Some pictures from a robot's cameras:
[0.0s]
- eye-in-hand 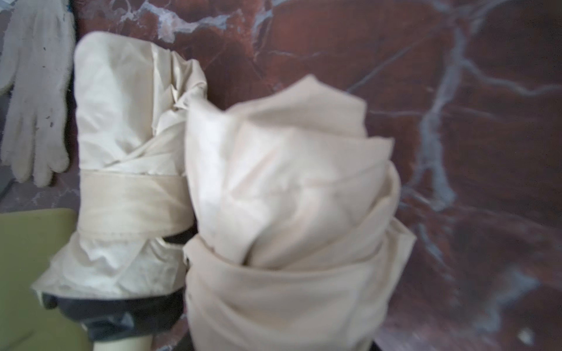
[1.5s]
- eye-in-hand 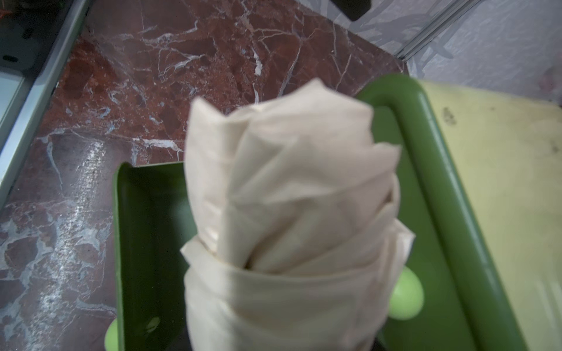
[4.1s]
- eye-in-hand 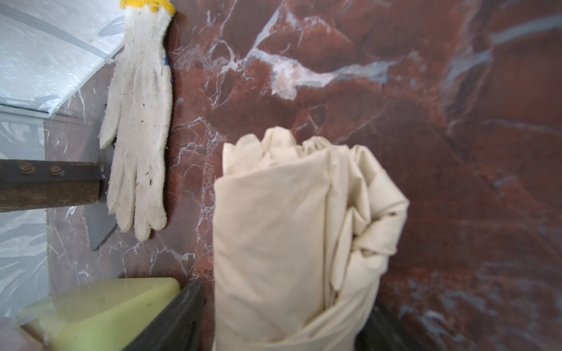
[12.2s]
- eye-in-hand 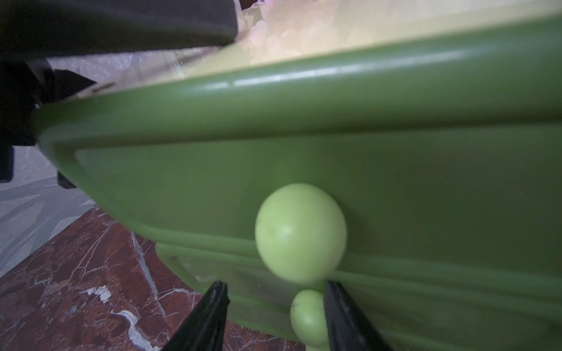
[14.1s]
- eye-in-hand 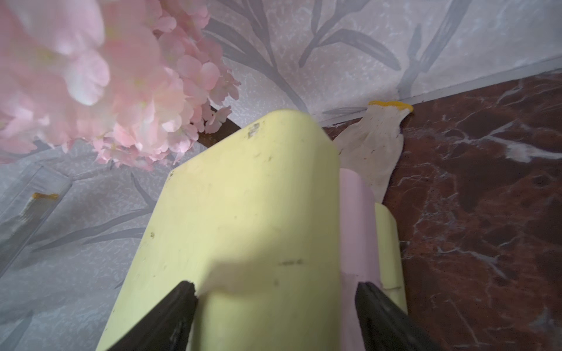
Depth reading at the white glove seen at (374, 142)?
0.332 m.
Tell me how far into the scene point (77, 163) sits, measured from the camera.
0.504 m.
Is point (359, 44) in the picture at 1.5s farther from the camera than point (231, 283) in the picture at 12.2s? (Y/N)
Y.
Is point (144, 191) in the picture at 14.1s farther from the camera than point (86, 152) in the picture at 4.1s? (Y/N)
Y.
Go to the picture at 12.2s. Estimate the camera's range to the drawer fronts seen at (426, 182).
0.050 m.
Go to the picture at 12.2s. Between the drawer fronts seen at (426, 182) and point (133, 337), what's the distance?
0.308 m.
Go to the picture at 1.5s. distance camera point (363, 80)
0.478 m.
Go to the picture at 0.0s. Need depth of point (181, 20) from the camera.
0.145 m.
